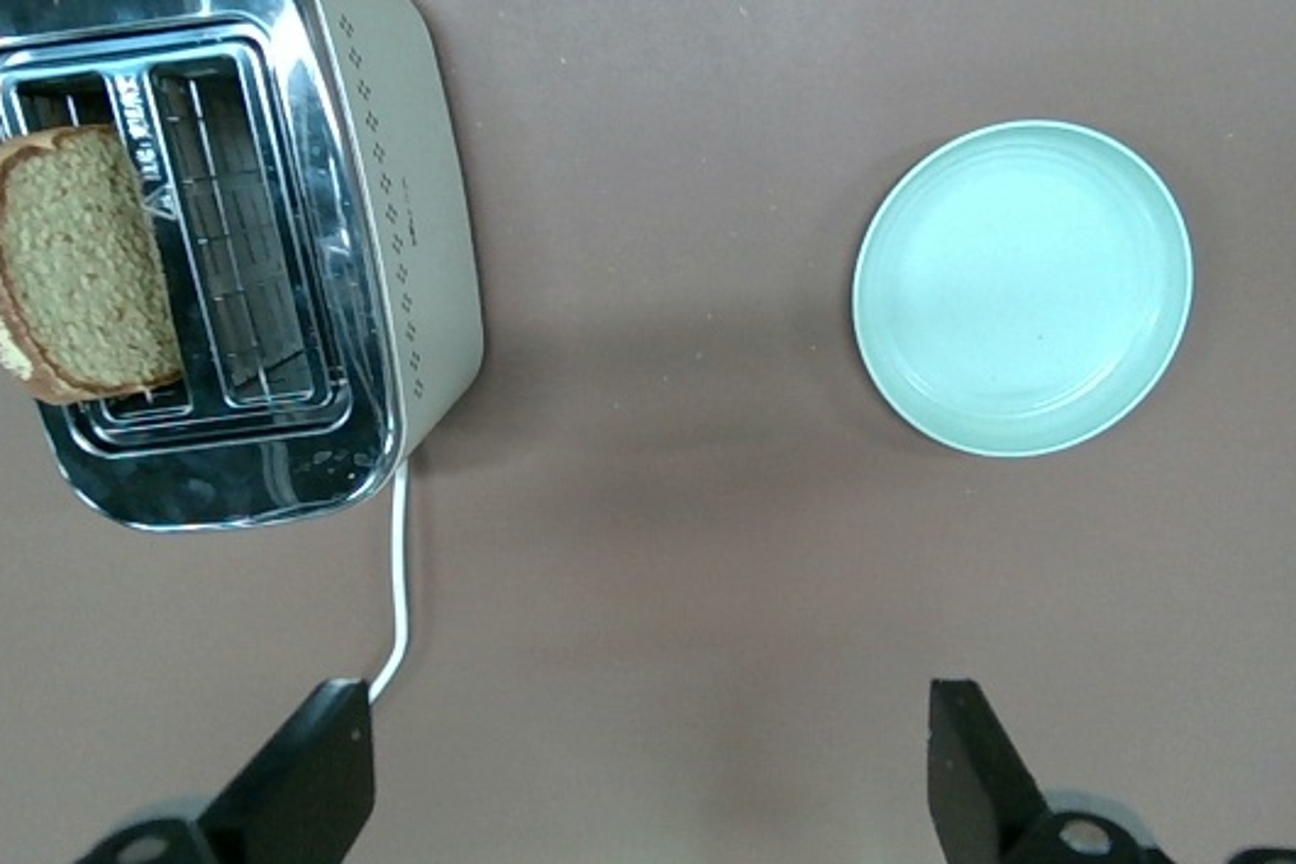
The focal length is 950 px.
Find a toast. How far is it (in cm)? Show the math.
Position in the image: (79, 259)
Edges: (26, 137), (91, 400)
Apparent size = √((91 − 26)² + (400 − 137)²) = 271 px
Actual size ≈ 10.0 cm
Distance = focal length × actual size ÷ apparent size = 950 × 10.0 ÷ 271 = 35.1 cm
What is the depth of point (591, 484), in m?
0.597
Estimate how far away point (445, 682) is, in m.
0.628
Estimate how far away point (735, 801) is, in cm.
65.2
